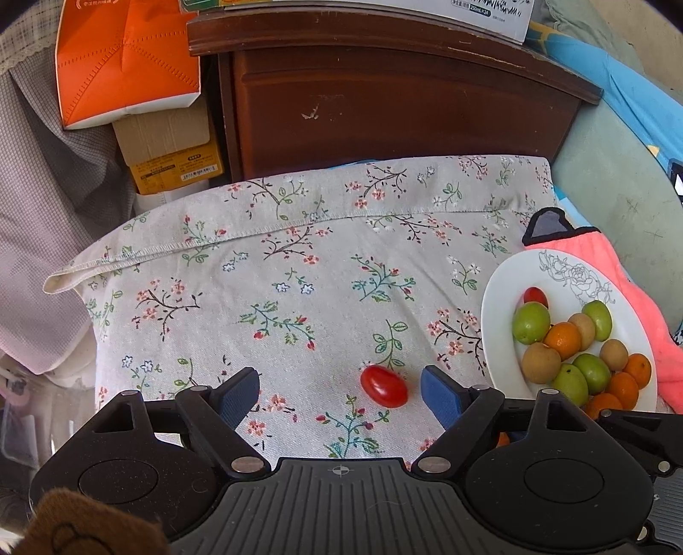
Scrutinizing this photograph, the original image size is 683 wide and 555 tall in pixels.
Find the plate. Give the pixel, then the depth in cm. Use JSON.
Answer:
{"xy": [497, 294], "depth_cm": 22.3}

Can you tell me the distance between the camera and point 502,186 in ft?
1.040

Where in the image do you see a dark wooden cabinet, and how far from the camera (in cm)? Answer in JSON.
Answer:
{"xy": [396, 98], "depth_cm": 24.7}

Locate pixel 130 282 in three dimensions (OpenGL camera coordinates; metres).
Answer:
(-0.170, 0.010, -0.216)

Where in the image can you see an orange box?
(124,56)

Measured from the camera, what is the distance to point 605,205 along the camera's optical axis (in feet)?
1.055

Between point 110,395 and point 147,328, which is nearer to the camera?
point 110,395

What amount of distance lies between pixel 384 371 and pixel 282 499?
142 mm

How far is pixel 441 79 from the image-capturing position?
0.236m

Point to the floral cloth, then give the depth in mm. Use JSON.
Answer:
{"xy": [298, 278], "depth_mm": 234}

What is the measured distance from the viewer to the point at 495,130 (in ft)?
0.994

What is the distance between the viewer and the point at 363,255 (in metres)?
0.252

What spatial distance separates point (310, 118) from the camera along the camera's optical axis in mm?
245

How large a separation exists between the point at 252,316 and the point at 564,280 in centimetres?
27.0

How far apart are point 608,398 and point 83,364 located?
2.196 feet

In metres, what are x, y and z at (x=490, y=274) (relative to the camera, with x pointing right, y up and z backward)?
(0.127, 0.018, -0.253)

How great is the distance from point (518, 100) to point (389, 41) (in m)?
0.183

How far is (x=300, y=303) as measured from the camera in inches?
8.65

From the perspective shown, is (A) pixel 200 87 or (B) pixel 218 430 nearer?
(B) pixel 218 430

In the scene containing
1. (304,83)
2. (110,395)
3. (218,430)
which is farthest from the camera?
(304,83)

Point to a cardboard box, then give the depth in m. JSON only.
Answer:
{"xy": [170, 149], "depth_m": 0.326}

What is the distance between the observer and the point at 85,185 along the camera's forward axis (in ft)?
0.941
